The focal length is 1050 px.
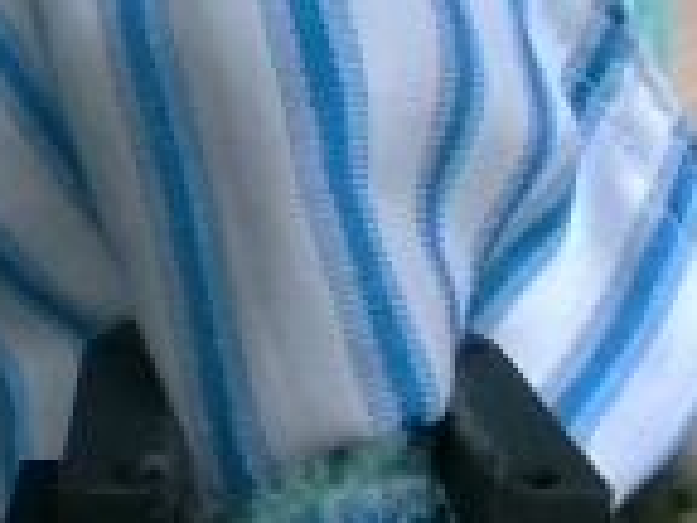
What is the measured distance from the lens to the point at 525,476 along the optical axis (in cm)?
7.9

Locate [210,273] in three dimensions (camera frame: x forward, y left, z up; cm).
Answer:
(8.7, 1.2, -0.1)

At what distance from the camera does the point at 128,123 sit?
0.284ft

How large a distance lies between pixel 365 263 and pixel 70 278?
0.104 ft

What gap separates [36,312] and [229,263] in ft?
0.10

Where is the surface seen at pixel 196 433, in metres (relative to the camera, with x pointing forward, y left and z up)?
(0.089, 0.013, -0.015)

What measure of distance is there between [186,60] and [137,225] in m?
0.01

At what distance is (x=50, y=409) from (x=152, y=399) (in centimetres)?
2.6

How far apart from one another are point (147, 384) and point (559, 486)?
0.04 meters

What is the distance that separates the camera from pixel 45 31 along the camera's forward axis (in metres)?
0.09

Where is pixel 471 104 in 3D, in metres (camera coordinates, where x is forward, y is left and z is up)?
(0.091, -0.010, 0.013)

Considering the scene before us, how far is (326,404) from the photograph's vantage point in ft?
0.28

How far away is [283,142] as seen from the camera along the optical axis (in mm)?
85

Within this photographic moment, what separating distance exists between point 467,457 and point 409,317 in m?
0.01

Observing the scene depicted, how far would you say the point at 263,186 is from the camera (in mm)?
85

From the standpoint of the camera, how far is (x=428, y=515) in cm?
8.7

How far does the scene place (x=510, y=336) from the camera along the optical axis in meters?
0.11

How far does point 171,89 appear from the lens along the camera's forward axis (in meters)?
0.09
